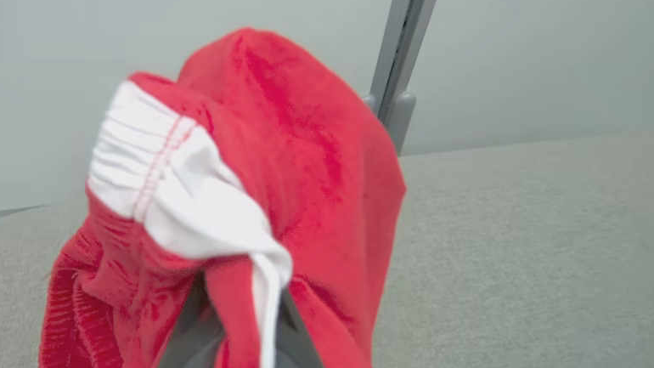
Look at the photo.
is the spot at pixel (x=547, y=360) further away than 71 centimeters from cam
nope
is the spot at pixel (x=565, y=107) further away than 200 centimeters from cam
nope
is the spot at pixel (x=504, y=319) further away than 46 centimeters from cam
nope
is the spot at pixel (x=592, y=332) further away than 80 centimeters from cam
nope
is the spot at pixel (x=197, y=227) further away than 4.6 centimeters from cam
yep
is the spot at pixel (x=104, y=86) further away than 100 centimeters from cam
nope
